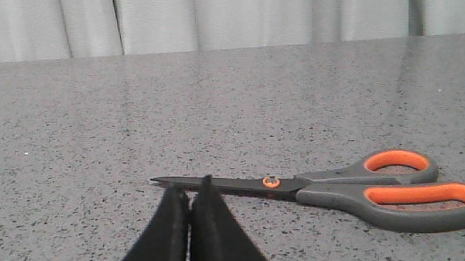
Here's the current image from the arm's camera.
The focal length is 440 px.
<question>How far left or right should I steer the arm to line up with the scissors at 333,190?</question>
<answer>0.089 metres to the right</answer>
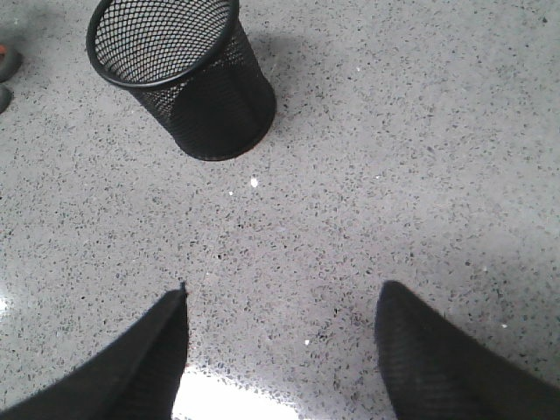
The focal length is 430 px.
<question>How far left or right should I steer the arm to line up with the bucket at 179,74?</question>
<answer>0.051 metres to the left</answer>
